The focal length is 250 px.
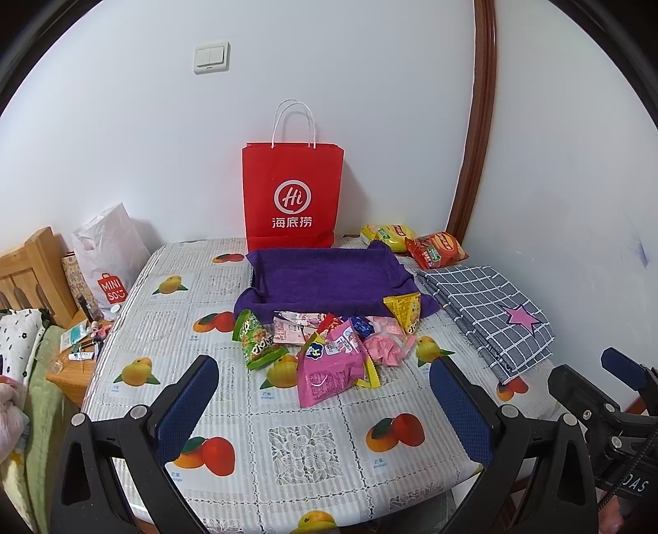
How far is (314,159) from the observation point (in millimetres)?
510

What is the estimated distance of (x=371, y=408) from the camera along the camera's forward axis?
315 millimetres

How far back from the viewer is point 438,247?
2.125 ft

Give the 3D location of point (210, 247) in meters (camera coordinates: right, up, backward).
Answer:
(-0.314, 0.106, -0.645)

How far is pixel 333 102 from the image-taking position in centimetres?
53.0

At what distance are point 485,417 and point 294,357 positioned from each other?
343mm

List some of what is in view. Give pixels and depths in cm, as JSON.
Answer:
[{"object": "green packet", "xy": [257, 341], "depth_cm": 35.5}, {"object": "red paper bag", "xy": [292, 196], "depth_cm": 55.4}, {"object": "yellow packet", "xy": [404, 312], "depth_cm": 42.7}, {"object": "white Miniso bag", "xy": [109, 262], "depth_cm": 48.2}, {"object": "pink packet", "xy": [329, 369], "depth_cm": 31.3}, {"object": "folded checked cloth", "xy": [489, 317], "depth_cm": 44.6}]

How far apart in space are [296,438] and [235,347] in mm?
179

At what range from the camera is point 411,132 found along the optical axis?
2.016 feet

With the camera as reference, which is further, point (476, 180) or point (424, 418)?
point (476, 180)

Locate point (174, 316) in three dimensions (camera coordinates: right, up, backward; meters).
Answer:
(-0.287, -0.058, -0.421)

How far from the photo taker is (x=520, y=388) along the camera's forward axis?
329 mm

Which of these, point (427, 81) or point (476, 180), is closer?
point (427, 81)

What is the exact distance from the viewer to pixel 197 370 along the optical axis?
0.090 meters

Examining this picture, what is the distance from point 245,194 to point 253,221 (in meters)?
0.072

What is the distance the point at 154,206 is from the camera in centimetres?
58.0

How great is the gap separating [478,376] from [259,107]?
0.752 metres

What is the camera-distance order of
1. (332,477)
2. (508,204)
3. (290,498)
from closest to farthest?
(290,498) → (332,477) → (508,204)
